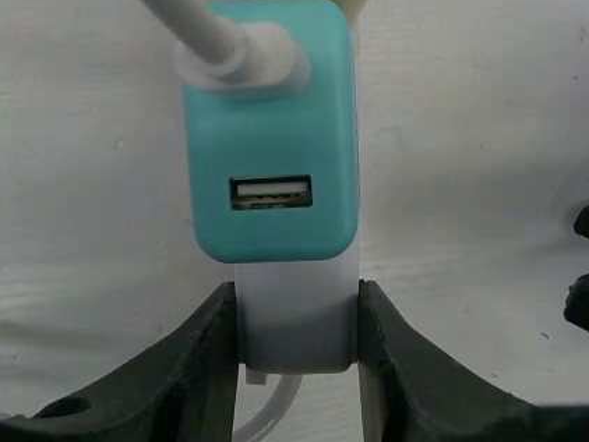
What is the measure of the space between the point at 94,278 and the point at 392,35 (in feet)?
0.47

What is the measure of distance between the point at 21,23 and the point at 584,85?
0.23m

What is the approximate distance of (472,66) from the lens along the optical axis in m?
0.22

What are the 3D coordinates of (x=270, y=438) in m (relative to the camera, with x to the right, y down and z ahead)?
(-0.009, 0.086, 0.220)

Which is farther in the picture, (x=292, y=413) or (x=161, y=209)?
(x=292, y=413)

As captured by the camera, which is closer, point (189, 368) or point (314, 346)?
point (189, 368)

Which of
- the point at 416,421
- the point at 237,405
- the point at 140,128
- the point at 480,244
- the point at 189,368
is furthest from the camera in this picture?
the point at 480,244

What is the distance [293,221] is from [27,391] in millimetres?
137

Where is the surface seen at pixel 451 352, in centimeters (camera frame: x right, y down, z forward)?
(7.0, 5.8, 23.8)

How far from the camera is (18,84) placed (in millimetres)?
179

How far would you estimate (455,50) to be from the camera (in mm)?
219

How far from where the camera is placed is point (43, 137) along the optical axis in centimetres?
18.3

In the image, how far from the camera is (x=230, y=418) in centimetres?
12.8

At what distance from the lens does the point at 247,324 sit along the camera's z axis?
13.3cm

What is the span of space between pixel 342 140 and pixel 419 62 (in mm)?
129

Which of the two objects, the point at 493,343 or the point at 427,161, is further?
the point at 493,343

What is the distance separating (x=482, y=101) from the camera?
226 mm

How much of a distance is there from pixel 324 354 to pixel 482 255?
5.04 inches

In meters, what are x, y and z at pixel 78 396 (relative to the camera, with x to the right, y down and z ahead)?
(-0.032, 0.026, 0.084)

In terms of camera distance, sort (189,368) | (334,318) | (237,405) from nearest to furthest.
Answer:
(189,368) < (334,318) < (237,405)

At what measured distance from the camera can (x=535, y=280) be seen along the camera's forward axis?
24.6cm

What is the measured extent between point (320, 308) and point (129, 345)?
0.318 feet

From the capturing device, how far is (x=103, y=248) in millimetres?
193
